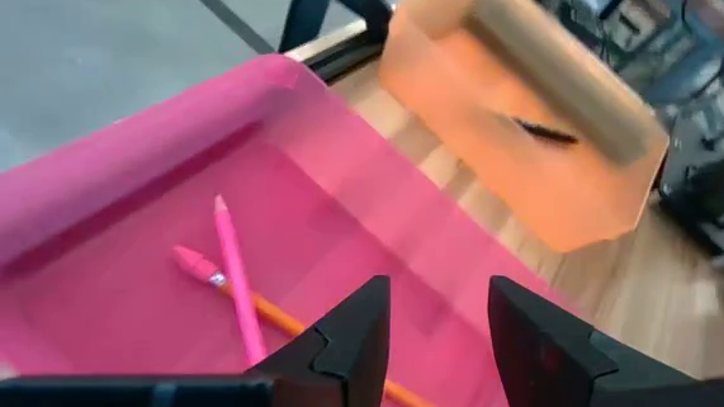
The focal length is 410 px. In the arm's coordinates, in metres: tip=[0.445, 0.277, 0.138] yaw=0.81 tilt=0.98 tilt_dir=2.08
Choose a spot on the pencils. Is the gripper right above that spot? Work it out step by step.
Pencils: pixel (239, 298)
Spot straight below the gripper: (318, 395)
Error right in the image ≈ -0.051 m
Error up in the image ≈ 0.042 m
Image right, in the arm's axes = (cos(yaw), sin(yaw)) = (cos(0.81), sin(0.81)) = (0.689, 0.724)
Image up, in the arm's axes = (-sin(yaw), cos(yaw)) = (-0.724, 0.689)
Move = error right × image right + error up × image up = -0.051 × (0.689, 0.724) + 0.042 × (-0.724, 0.689) = (-0.066, -0.008) m
Goal = tip + move = (0.445, 0.277) + (-0.066, -0.008) = (0.379, 0.269) m
Distance to move = √((-0.066)² + (-0.008)²) = 0.066 m
Lined up (within 0.02 m)? 0.066 ≥ 0.02, so no
